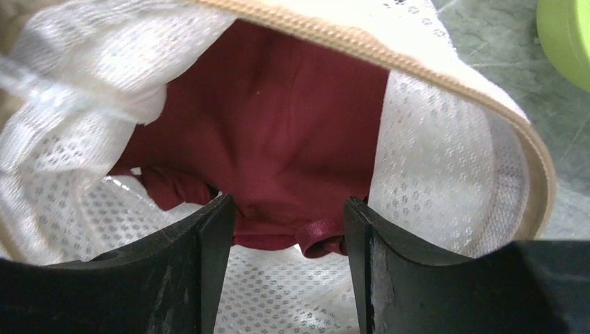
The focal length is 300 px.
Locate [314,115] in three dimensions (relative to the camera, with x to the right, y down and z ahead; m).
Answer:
(0.009, -0.033, 0.199)

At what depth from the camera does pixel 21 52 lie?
0.397 feet

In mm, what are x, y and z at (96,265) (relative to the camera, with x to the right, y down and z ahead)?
(-42, 21, 61)

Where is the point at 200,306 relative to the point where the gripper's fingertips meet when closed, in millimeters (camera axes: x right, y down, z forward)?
(-27, 27, -51)

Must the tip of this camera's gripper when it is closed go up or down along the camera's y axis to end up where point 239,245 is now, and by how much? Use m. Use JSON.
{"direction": "down", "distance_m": 0.047}

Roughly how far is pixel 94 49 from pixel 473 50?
0.698 feet

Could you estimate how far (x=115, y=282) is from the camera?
0.054 meters

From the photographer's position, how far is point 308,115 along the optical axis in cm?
19.9

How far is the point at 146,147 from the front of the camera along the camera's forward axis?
214 millimetres

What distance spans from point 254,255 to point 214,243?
0.149 meters

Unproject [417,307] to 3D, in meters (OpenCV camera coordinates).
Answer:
(0.022, 0.027, 0.058)

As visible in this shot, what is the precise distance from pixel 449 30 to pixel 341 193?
0.420 ft

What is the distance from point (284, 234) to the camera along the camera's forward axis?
0.734 feet

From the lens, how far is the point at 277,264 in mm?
250

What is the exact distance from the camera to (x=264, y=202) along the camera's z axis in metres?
0.215

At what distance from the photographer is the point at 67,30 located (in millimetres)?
120

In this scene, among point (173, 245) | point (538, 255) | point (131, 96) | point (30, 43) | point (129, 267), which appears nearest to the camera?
point (538, 255)

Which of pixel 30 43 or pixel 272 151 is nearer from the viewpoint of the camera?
pixel 30 43

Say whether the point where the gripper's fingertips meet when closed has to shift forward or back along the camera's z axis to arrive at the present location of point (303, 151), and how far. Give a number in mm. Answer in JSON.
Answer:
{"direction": "forward", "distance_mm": 59}

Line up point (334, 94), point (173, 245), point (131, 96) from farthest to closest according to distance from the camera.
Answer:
point (334, 94), point (131, 96), point (173, 245)

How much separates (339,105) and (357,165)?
4.5cm

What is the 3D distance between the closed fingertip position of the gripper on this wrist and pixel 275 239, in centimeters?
8.5

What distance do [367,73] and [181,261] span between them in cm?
15.3

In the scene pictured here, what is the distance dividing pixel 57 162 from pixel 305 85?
141mm

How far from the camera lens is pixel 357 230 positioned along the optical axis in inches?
4.33

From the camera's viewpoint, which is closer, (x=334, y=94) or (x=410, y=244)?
(x=410, y=244)

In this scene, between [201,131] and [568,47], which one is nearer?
[568,47]
